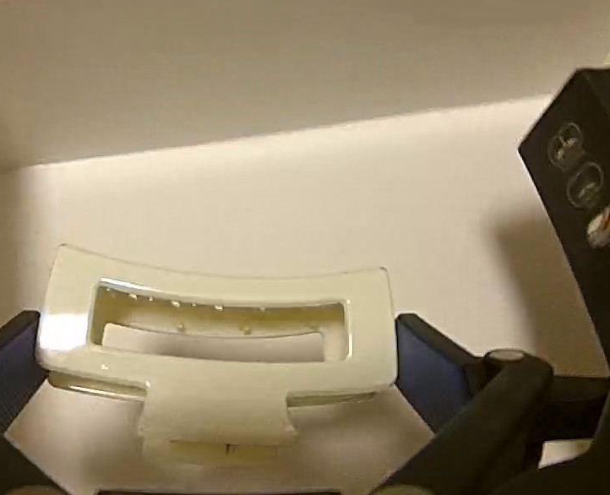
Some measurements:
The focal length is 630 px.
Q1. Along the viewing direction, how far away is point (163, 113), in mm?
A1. 272 millimeters

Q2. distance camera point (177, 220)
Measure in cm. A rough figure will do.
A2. 28 centimeters

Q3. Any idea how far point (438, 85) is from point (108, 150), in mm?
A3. 166 millimeters

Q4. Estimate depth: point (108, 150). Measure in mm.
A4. 285 millimeters

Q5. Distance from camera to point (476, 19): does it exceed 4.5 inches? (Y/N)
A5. Y

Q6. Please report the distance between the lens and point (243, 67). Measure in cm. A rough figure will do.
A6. 26 centimeters

